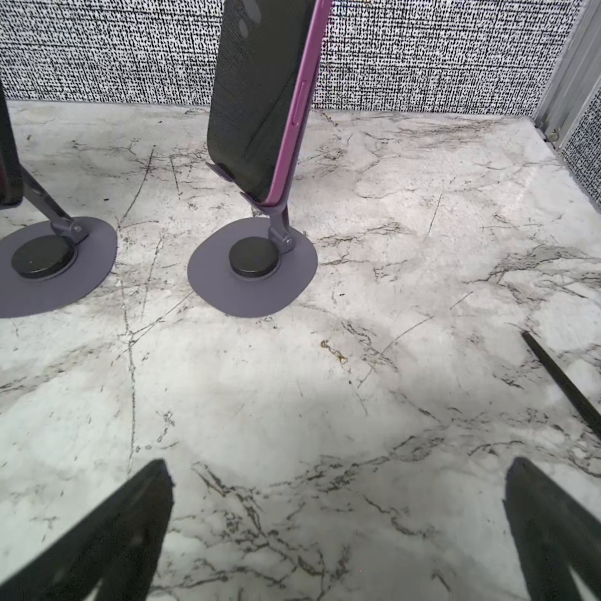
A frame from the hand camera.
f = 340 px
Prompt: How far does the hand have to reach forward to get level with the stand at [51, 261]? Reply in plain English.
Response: The remaining forward travel before the fingers are even with the stand at [51, 261] is 0.140 m.

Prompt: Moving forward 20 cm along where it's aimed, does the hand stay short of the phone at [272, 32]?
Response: No

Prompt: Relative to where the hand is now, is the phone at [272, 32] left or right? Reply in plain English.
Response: Aligning the TCP with the phone at [272, 32] requires a shift to the left.

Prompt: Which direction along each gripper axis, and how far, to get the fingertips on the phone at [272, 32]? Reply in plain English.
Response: Measured from the fingertips in the gripper frame, the phone at [272, 32] lies 0.026 m left, 0.115 m up and 0.118 m forward.

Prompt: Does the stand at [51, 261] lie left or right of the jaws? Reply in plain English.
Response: To line up with the stand at [51, 261], the gripper must shift left.

